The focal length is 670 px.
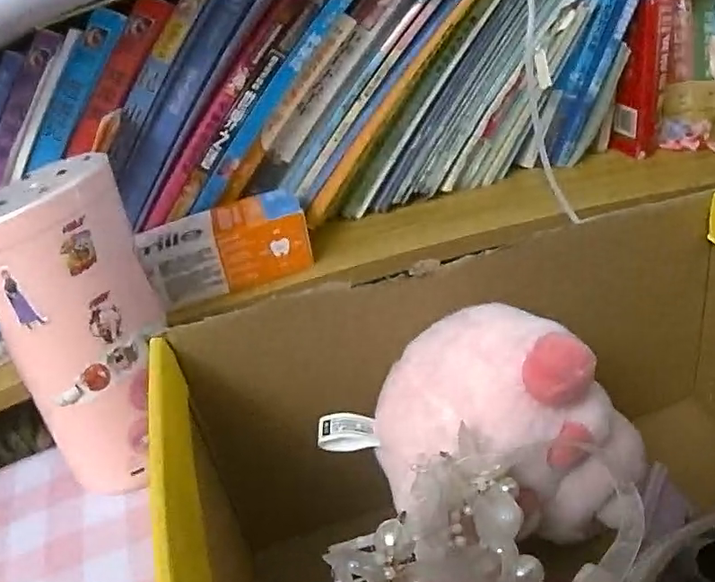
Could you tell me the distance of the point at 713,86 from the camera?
0.522 metres

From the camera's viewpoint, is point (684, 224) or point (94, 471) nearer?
point (684, 224)

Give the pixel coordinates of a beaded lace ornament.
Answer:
[444,528]

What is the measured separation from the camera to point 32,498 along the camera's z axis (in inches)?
13.88

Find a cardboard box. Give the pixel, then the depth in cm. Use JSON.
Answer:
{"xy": [166, 494], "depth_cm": 16.2}

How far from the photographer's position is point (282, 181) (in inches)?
18.28

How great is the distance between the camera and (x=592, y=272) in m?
0.262

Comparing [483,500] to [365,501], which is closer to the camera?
[483,500]

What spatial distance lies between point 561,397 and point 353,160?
11.30 inches

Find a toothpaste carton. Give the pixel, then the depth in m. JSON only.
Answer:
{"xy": [219, 251], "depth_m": 0.411}

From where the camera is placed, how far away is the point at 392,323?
250 millimetres

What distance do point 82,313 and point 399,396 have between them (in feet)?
0.535

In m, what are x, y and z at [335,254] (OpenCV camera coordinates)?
(-0.014, -0.024, 0.440)

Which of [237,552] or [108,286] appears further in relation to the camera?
[108,286]

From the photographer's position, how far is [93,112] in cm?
41.0

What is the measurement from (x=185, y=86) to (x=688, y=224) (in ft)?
1.038

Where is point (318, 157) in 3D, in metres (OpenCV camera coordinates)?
(-0.029, -0.093, 0.460)

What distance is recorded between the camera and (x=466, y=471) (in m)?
0.194

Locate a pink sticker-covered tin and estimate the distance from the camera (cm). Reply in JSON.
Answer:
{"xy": [57, 323], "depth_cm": 29.1}

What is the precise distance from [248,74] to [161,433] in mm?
298

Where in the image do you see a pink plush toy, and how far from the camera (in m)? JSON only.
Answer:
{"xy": [498, 404], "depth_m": 0.203}

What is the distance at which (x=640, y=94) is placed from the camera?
49.5 cm
